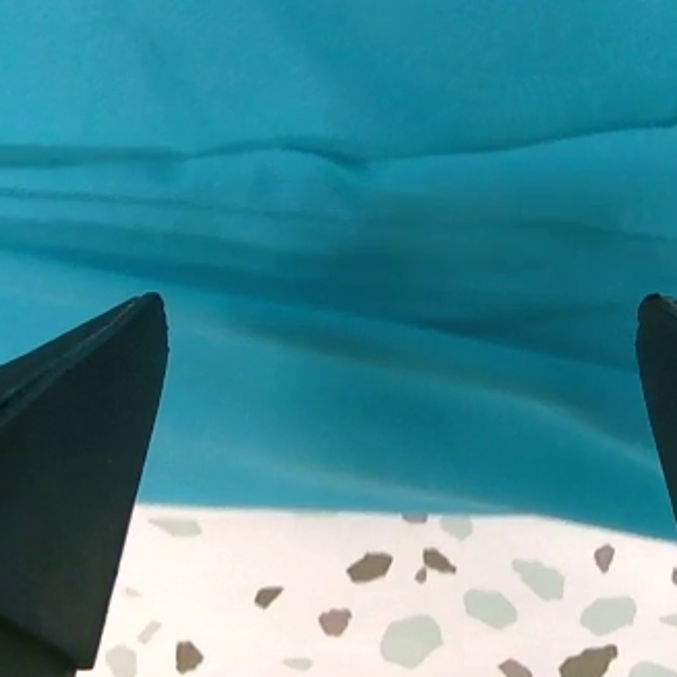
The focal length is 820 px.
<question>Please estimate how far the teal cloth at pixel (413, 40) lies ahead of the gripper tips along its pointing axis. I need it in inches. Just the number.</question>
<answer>2.3</answer>
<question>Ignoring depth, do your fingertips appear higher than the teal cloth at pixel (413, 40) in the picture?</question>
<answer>no</answer>
